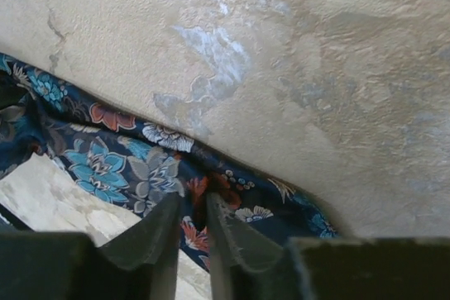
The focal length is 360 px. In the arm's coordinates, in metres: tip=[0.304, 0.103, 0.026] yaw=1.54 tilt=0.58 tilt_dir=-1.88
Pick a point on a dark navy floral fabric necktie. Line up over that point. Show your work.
Dark navy floral fabric necktie: at (127, 159)
Where the gripper would land: (205, 177)
Offset right in the picture ≈ -0.043 m
Offset up in the picture ≈ -0.008 m (measured in the arm's xy plane; from this camera angle, the point appears above the landing spot)
Picture right, in the arm's axes = (cos(yaw), sin(yaw)) = (cos(1.54), sin(1.54)) = (0.031, 1.000)
Picture up, in the arm's axes = (-sin(yaw), cos(yaw)) = (-1.000, 0.031)
Move = offset right * picture right + offset up * picture up = -0.043 * (0.031, 1.000) + (-0.008) * (-1.000, 0.031) = (0.007, -0.043) m
New position = tip + move = (0.304, 0.103) + (0.007, -0.043) = (0.311, 0.060) m
Distance to move = sqrt(0.007^2 + (-0.043)^2) = 0.044 m
Lined up to begin with (within 0.02 m)? 0.044 >= 0.02, so no
